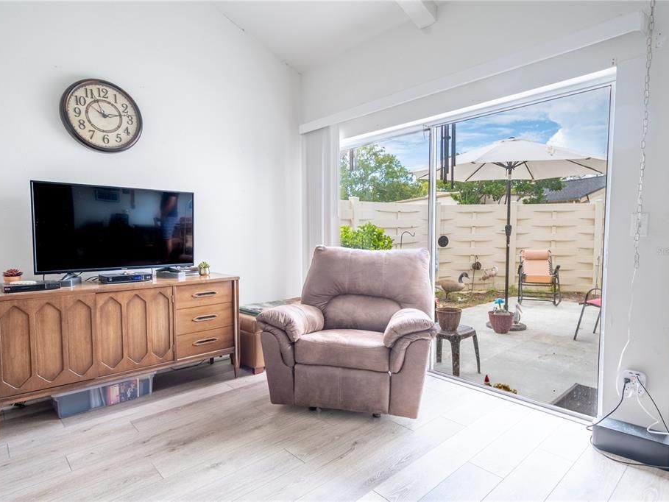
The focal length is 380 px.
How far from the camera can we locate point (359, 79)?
133 inches

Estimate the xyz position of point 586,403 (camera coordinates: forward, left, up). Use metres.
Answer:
(2.36, -1.51, -0.92)

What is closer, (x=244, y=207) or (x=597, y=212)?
(x=597, y=212)

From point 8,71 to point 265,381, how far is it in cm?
262

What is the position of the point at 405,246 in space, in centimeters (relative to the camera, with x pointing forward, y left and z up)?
(325, -59, 4)

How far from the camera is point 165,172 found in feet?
9.85

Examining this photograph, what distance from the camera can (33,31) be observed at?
2.37m

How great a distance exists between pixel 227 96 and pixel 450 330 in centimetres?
274

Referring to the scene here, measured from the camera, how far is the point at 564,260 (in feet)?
8.33

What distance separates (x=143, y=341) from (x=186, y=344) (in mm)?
299

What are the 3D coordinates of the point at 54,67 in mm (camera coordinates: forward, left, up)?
(2455, 1845, 1207)

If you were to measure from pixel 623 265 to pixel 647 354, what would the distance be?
460 mm

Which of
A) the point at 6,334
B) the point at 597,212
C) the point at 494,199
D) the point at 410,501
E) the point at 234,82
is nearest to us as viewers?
the point at 410,501

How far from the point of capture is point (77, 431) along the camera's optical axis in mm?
2073

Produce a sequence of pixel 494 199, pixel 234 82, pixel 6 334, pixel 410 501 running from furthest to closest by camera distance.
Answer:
pixel 234 82
pixel 494 199
pixel 6 334
pixel 410 501

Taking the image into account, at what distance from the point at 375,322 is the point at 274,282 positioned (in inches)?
58.4

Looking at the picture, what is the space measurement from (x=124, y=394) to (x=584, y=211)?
10.3 ft

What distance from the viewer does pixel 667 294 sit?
1927 mm

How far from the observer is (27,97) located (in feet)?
7.78

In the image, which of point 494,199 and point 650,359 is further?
point 494,199

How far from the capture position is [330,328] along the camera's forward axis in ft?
8.87

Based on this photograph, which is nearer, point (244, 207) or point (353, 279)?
point (353, 279)

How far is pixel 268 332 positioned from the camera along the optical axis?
2.31m
